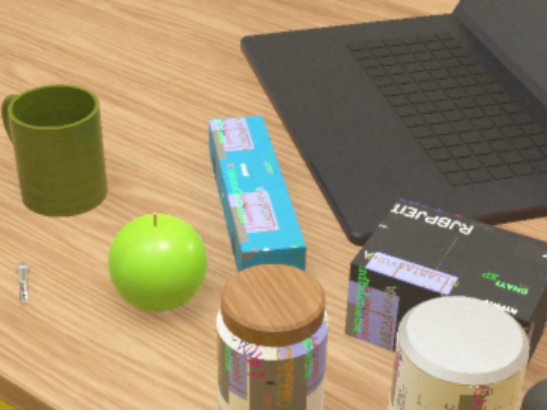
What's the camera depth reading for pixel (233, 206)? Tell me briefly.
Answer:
The camera is 75.7 centimeters from pixel (233, 206).
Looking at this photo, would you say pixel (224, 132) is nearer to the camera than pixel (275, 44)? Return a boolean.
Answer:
true
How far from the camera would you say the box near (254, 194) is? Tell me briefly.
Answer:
Around 77.1 centimeters.
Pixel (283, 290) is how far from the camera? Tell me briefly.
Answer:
That's 56.4 centimeters.
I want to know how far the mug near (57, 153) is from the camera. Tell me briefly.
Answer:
I'd estimate 77.1 centimeters.
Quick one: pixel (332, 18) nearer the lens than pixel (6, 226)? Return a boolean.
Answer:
false
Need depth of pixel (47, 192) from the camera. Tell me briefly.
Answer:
Looks like 79.1 centimeters.
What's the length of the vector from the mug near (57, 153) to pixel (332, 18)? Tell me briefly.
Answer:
roughly 43.9 centimeters
